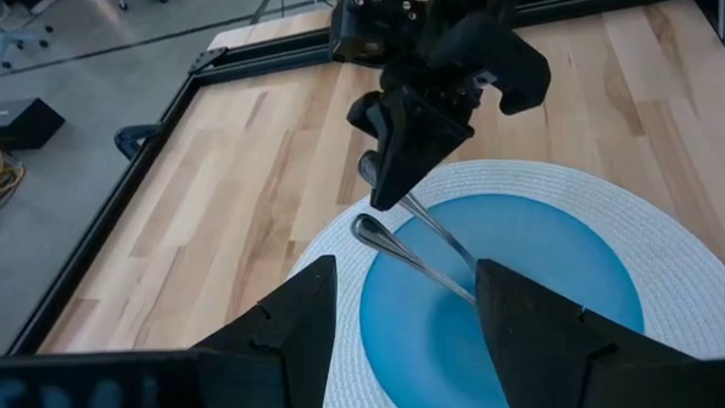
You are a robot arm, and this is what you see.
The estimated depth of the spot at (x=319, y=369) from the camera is 3.4in.
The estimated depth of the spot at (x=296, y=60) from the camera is 25.3in.
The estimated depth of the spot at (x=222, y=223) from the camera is 18.6in.
